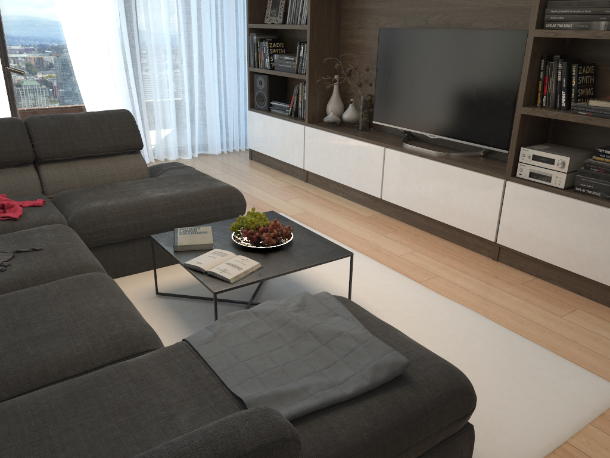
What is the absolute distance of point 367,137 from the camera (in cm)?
400

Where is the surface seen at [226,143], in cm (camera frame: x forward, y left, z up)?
(563, 84, 91)

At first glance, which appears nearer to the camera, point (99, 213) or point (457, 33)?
point (99, 213)

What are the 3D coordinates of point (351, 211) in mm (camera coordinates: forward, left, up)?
(4013, -355, 133)

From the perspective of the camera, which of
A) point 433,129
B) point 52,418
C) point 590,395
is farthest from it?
point 433,129

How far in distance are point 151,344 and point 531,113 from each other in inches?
90.1

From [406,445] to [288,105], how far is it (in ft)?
12.9

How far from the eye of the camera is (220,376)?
1.42 meters

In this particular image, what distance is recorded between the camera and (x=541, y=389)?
2051mm

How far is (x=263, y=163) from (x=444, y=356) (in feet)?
11.2

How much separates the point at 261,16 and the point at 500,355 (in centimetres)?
400

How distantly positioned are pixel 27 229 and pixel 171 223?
2.40 ft

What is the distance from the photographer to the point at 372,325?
5.57ft

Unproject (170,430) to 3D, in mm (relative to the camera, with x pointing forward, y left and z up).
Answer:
(1247, 319, -475)

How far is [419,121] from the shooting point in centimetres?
372

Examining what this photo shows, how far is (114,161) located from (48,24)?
2243mm

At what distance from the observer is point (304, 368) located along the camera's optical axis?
1.44 metres

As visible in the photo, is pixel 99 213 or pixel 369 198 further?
pixel 369 198

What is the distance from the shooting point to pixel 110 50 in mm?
4632

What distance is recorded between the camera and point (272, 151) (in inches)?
199

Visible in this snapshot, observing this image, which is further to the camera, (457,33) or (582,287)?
(457,33)

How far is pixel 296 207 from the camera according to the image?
13.4ft

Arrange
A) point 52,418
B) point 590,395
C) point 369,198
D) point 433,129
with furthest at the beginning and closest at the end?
point 369,198, point 433,129, point 590,395, point 52,418
